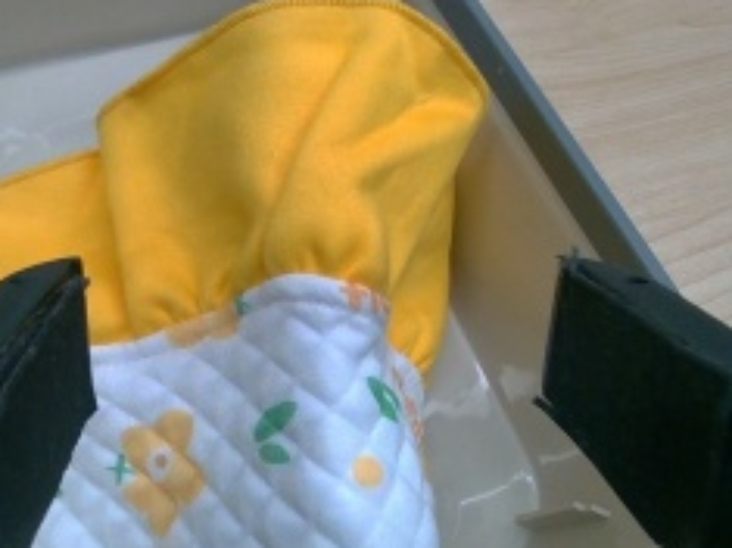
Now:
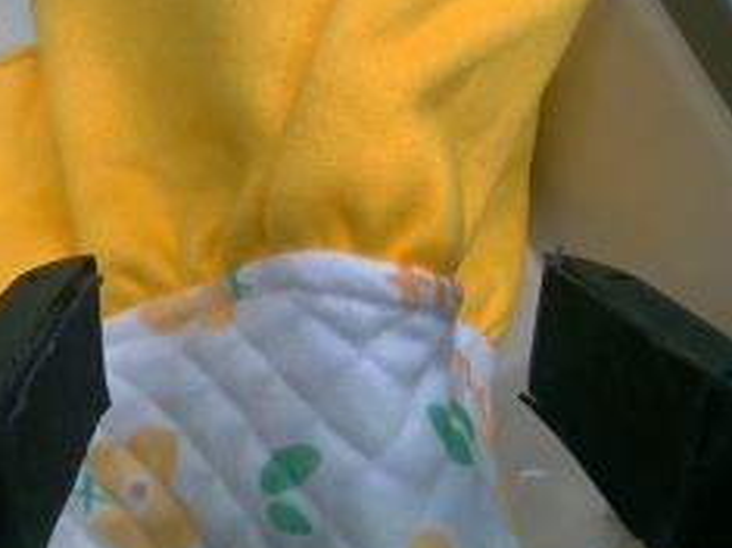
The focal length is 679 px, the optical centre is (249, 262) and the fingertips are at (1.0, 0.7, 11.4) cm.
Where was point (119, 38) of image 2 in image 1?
[162, 146]
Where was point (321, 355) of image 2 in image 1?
[298, 340]
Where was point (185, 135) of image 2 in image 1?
[206, 210]
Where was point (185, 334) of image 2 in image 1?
[201, 345]
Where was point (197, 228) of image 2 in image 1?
[213, 273]
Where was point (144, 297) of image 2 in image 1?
[171, 322]
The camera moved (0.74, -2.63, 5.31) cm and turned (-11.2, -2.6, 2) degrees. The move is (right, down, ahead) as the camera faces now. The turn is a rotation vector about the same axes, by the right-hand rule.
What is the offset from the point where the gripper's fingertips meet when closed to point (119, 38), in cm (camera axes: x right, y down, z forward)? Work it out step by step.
Same point in image 1: (162, 146)
Lens distortion: small
Corrected for the turn = (162, 146) rotated by (11.2, 2.6, -2) degrees = (183, 7)
Parallax in x = 183 - 119 = 64 px
Pixels from centre = 183 - 249 = -66 px
Depth = (focal length * move right - pixels from centre * move ahead) / parallax = (679 * 0.74 - (-66) * 5.31) / 64 = (502.46 - (-350.46)) / 64 = 852.92 / 64 = 13.3 cm
Right of the camera = (x - centre x) * depth / focal length = (119 - 249) * 13.3 / 679 = -2.5 cm
Down from the camera = (y - centre y) * depth / focal length = (38 - 262) * 13.3 / 679 = -4.4 cm
Offset = (right, down, depth) - fingertips = (-2.5, -4.4, 13.3) - (1.0, 0.7, 11.4) = (-3.5, -5.1, 1.9) cm
Between the fingers? no
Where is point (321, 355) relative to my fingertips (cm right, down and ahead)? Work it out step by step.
Same point in image 1: (298, 340)
Lens distortion: small
Corrected for the turn = (298, 340) rotated by (11.2, 2.6, -2) degrees = (329, 205)
Parallax in y = 205 - 355 = -150 px
Pixels from centre = 205 - 262 = -57 px
Depth = (focal length * move down - pixels from centre * move ahead) / parallax = (679 * (-2.63) - (-57) * 5.31) / (-150) = (-1785.77 - (-302.67)) / (-150) = -1483.1 / (-150) = 9.9 cm
Right of the camera = (x - centre x) * depth / focal length = (321 - 249) * 9.9 / 679 = 1.0 cm
Down from the camera = (y - centre y) * depth / focal length = (355 - 262) * 9.9 / 679 = 1.4 cm
Offset = (right, down, depth) - fingertips = (1.0, 1.4, 9.9) - (1.0, 0.7, 11.4) = (0.0, 0.7, -1.5) cm
Between the fingers? yes
